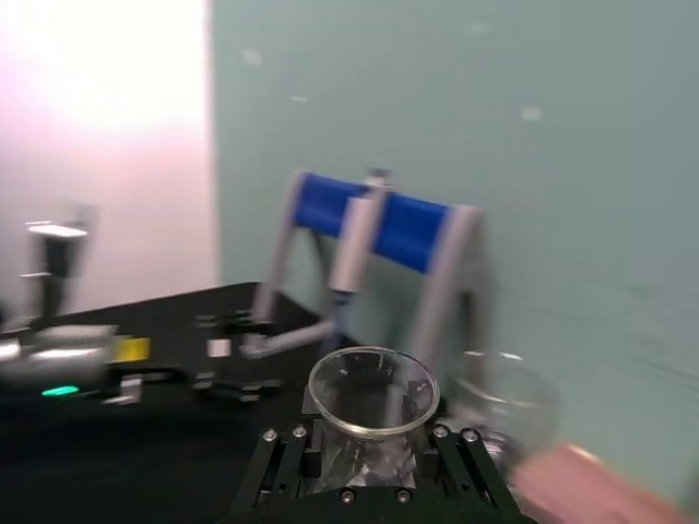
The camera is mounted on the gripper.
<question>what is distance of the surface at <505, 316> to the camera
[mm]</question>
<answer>477</answer>
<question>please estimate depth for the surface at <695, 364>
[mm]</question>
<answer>344</answer>
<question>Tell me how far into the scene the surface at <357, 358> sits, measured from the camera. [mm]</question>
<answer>174</answer>
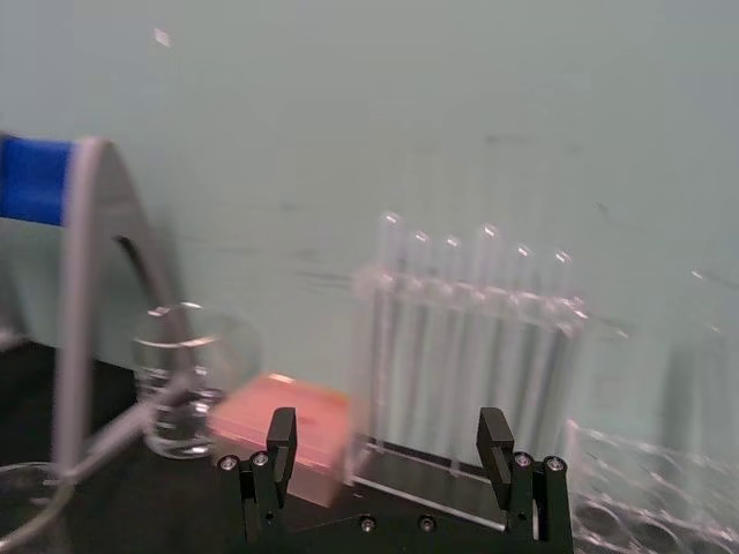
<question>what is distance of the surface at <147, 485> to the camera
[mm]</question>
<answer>375</answer>
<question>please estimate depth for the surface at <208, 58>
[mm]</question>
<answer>393</answer>
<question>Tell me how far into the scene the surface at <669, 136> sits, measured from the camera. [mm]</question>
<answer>289</answer>
